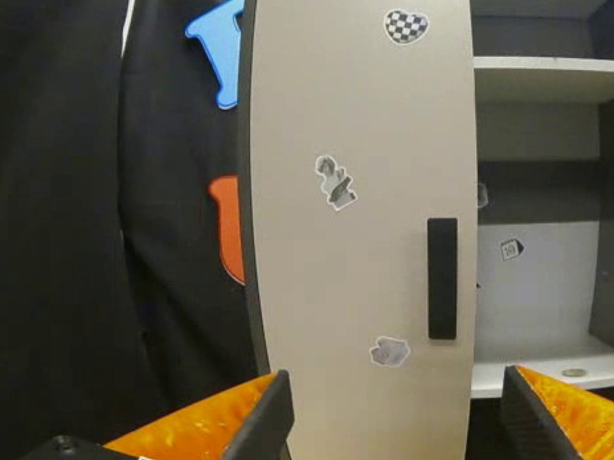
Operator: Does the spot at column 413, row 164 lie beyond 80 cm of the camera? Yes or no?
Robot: No.
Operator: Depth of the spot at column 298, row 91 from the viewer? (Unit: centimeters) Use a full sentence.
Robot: In this image, the depth of the spot at column 298, row 91 is roughly 43.4 cm.
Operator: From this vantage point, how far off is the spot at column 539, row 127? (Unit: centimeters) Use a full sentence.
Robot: Along the camera's viewing axis, the spot at column 539, row 127 is 59.7 cm out.
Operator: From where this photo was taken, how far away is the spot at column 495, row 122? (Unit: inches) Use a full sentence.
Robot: The camera is separated from the spot at column 495, row 122 by 24.3 in.
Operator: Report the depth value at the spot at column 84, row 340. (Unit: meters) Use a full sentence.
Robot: The distance from the camera to the spot at column 84, row 340 is 0.883 m.
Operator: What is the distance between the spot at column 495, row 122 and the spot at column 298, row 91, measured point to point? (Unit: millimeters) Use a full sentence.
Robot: The straight-line distance between the spot at column 495, row 122 and the spot at column 298, row 91 is 366 mm.
